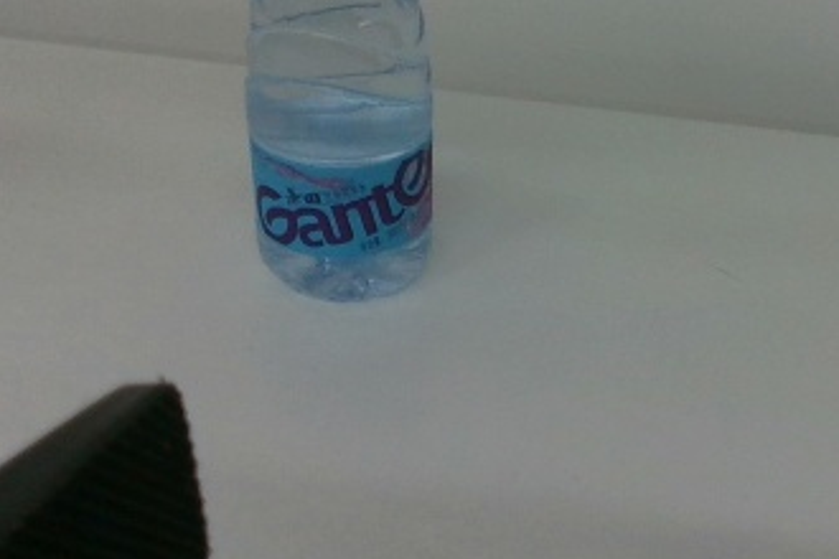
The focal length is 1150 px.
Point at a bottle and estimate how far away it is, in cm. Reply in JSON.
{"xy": [336, 16], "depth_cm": 37.9}
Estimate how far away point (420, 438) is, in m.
0.375
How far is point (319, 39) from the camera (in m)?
0.380
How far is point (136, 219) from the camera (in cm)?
47.2
